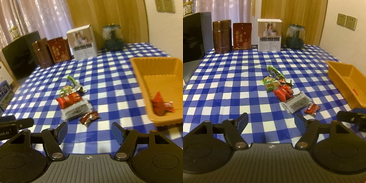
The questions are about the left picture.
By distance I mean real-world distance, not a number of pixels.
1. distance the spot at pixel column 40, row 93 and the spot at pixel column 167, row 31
A string stretched from the spot at pixel column 40, row 93 to the spot at pixel column 167, row 31 would measure 28.1 in.
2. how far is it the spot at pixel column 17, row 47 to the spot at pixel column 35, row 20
A string stretched from the spot at pixel column 17, row 47 to the spot at pixel column 35, row 20 would measure 33.9 in.
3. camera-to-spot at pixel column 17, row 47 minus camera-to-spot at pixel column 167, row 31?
From the viewpoint, the spot at pixel column 17, row 47 is farther than the spot at pixel column 167, row 31 by approximately 12.6 in.
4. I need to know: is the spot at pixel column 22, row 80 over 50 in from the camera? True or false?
false
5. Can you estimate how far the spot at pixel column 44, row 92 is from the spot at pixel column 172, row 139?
Between the spot at pixel column 172, row 139 and the spot at pixel column 44, row 92, the distance is 18.6 in.
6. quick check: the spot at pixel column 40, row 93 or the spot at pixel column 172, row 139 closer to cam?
Looking at the spot at pixel column 40, row 93 and the spot at pixel column 172, row 139, what sits nearer the lens is the spot at pixel column 172, row 139.
